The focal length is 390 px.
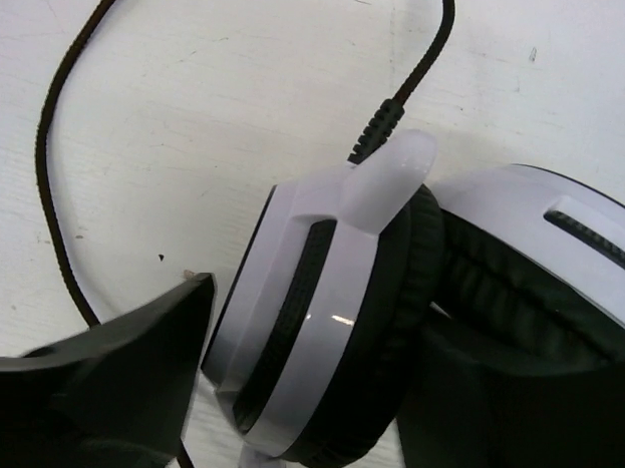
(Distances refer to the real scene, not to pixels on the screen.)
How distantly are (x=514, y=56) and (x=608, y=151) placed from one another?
66mm

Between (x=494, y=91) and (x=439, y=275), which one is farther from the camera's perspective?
(x=494, y=91)

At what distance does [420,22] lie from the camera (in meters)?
0.193

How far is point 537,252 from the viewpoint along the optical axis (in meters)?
0.095

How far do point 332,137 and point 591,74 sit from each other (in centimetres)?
13.2

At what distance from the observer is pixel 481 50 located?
19.3cm

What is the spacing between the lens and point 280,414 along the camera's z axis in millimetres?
99

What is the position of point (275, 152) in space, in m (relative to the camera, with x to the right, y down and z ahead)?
(-0.018, -0.039, 0.189)

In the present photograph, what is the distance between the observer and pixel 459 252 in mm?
105

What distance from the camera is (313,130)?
190mm

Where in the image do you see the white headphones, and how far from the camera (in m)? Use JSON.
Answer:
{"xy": [320, 294], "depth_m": 0.096}

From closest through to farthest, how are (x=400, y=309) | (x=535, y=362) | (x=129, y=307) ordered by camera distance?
(x=535, y=362)
(x=400, y=309)
(x=129, y=307)

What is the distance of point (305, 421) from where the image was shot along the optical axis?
9.8 cm

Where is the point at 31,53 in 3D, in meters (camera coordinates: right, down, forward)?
(-0.136, -0.088, 0.189)

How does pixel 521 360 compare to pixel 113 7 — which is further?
pixel 113 7

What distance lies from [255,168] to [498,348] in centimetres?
13.7

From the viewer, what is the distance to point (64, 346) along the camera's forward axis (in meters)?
0.077

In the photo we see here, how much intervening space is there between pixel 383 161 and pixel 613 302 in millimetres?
59
